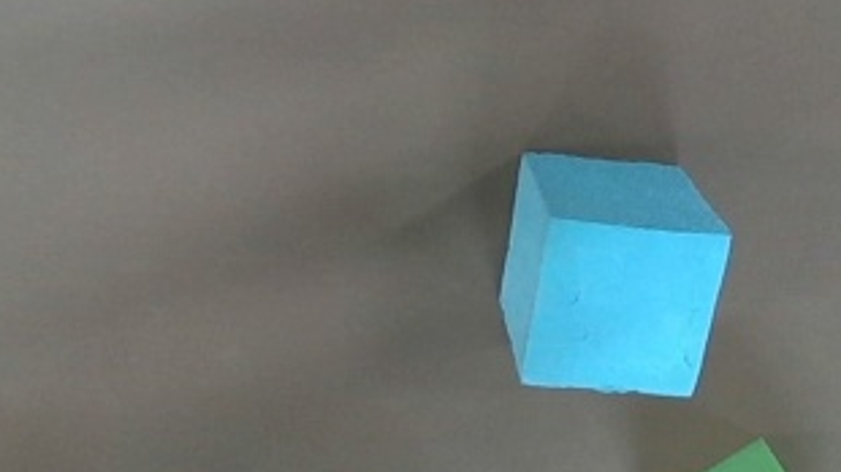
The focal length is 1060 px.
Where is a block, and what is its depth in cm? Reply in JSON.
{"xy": [619, 250], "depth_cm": 33.4}
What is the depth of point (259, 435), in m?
0.41
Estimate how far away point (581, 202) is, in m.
0.35
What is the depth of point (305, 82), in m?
0.36
